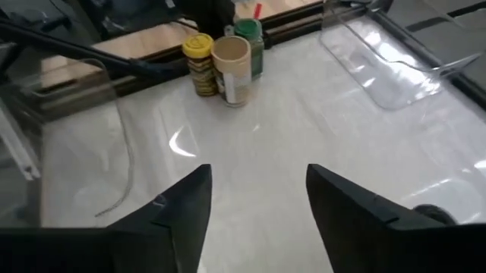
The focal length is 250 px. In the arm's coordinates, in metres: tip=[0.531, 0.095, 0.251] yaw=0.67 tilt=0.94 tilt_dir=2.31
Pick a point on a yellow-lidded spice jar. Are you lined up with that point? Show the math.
Yellow-lidded spice jar: at (198, 44)
Spot straight below the gripper: (266, 255)
Gap right in the picture ≈ -0.090 m
Gap up in the picture ≈ 0.281 m
Picture right, in the arm's axes = (cos(yaw), sin(yaw)) = (cos(0.67), sin(0.67)) = (0.784, 0.621)
Picture up, in the arm's axes = (-sin(yaw), cos(yaw)) = (-0.621, 0.784)
Move = gap right × picture right + gap up × picture up = -0.090 × (0.784, 0.621) + 0.281 × (-0.621, 0.784) = (-0.245, 0.164) m
New position = tip + move = (0.531, 0.095) + (-0.245, 0.164) = (0.286, 0.259) m
Length of the move = √((-0.245)² + 0.164²) = 0.295 m
Lined up (within 0.02 m)? 0.295 ≥ 0.02, so no
